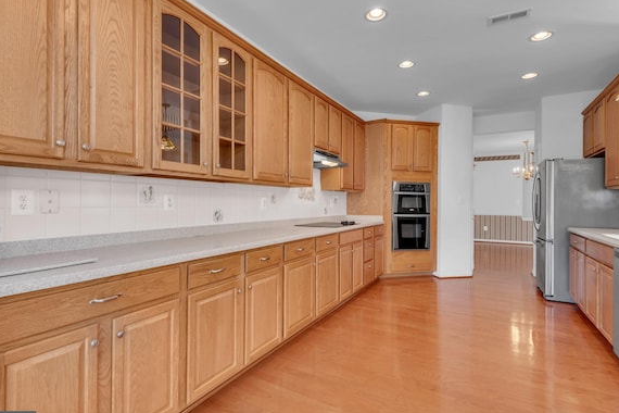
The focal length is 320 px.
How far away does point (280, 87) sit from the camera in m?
2.93

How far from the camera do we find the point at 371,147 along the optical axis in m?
4.86

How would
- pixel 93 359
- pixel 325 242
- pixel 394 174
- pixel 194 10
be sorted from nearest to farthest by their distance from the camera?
pixel 93 359 → pixel 194 10 → pixel 325 242 → pixel 394 174

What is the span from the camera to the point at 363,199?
194 inches

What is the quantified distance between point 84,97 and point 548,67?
418 centimetres

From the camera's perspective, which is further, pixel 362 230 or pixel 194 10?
pixel 362 230

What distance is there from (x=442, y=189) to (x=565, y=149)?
157 cm

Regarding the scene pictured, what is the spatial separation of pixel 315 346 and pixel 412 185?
3.03 m

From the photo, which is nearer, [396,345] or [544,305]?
[396,345]

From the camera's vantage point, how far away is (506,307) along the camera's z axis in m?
3.56

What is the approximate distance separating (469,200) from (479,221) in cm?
484

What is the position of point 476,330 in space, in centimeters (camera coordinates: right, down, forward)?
(149, 111, 291)

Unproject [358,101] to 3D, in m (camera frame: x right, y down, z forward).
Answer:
(0.71, -1.51, 4.65)

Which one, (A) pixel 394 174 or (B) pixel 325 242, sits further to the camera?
(A) pixel 394 174

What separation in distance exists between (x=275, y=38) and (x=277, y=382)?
270 centimetres

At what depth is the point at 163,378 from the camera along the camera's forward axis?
1.53 metres

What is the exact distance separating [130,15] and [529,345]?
357cm

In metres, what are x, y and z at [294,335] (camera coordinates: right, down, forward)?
(-0.12, 1.06, 2.68)

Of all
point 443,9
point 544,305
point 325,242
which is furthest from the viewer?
point 544,305

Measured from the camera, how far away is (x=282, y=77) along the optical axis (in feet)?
9.69

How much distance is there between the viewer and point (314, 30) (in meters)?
2.70

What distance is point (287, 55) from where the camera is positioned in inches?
125

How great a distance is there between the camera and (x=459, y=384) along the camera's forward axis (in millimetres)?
2072
